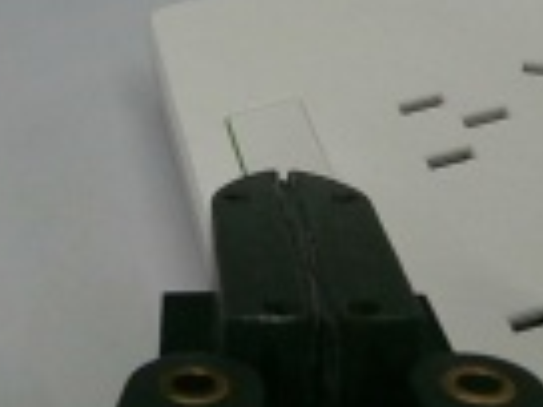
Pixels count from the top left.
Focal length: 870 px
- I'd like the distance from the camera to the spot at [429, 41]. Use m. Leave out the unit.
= 0.161
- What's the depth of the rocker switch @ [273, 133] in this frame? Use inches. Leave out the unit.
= 5.9
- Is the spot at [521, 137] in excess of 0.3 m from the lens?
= no
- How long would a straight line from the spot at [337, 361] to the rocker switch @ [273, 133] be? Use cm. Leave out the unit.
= 7.9
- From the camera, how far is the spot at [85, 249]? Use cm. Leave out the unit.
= 16.9
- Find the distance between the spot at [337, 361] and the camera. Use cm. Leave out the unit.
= 7.7
